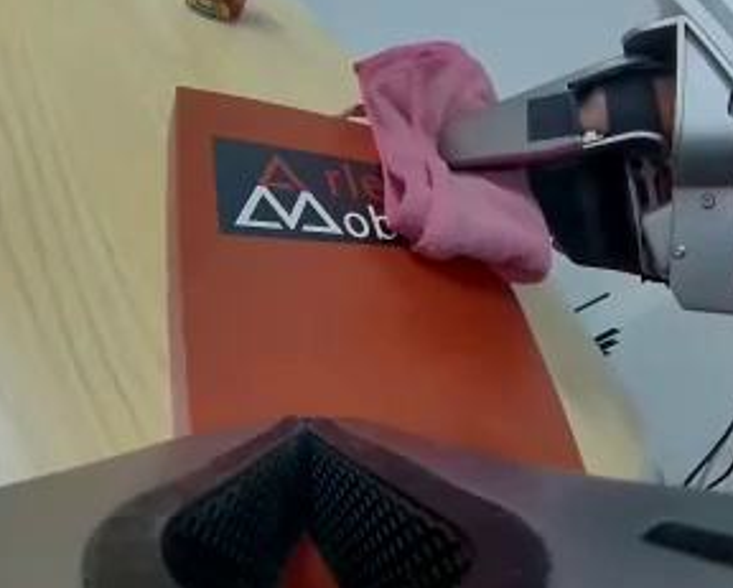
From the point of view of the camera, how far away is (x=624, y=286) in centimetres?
73.7

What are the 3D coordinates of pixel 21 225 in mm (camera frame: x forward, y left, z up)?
(114, 136, 23)

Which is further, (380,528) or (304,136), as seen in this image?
(304,136)

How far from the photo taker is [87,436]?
4.04 inches

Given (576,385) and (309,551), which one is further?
(576,385)

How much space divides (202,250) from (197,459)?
6.7 cm

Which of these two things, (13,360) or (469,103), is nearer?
(13,360)

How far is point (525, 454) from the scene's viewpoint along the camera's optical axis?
0.161 m

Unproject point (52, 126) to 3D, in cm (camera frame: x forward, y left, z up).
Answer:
(13.7, 15.3, 7.9)

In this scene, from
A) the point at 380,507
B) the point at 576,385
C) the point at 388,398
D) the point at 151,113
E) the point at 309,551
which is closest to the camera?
the point at 380,507

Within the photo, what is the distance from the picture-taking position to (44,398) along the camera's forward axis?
0.324 ft

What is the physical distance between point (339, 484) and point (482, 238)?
12.3 cm

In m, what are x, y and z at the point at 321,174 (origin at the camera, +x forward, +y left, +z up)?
(0.169, 0.020, 0.055)

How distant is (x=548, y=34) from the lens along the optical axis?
65.2 centimetres

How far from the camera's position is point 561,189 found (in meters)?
0.193

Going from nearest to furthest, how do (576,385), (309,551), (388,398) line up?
(309,551), (388,398), (576,385)

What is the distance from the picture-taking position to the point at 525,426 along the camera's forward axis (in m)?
0.167

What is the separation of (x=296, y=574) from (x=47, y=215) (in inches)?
6.32

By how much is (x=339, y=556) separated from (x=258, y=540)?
0.079 feet

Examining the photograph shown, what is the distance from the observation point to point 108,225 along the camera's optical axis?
136 millimetres

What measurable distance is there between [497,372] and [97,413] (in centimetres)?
15.8

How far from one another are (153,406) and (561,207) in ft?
0.691

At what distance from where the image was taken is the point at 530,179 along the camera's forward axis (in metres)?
0.198
